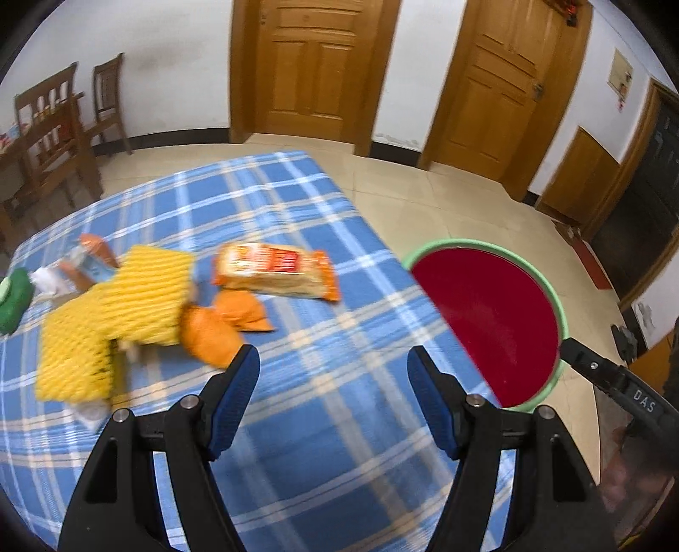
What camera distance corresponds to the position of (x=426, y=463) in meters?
0.13

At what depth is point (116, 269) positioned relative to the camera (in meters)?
0.19

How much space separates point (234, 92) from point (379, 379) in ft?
6.06

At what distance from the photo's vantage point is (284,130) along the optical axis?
1694mm

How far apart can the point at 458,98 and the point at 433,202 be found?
89.1cm

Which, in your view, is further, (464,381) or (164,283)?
(464,381)

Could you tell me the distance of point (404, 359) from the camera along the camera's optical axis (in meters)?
0.18

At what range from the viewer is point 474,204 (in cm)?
148.2

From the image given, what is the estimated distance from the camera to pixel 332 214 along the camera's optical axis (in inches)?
10.92

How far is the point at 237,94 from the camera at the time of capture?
1293mm

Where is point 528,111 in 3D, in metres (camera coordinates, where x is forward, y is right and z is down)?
(1.282, 1.493, -1.326)

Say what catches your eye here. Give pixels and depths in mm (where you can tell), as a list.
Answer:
- small carton (91, 259)
- blue plaid tablecloth (297, 204): 281 mm
- orange snack packet (276, 272): 193 mm

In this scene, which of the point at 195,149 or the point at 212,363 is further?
the point at 195,149

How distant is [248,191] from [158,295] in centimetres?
19.1

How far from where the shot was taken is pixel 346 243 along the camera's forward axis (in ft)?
0.82

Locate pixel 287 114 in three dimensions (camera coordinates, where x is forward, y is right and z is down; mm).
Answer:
(1598, -356, -1209)

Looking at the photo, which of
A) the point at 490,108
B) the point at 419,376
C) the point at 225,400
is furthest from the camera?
the point at 490,108

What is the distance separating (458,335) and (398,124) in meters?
1.48
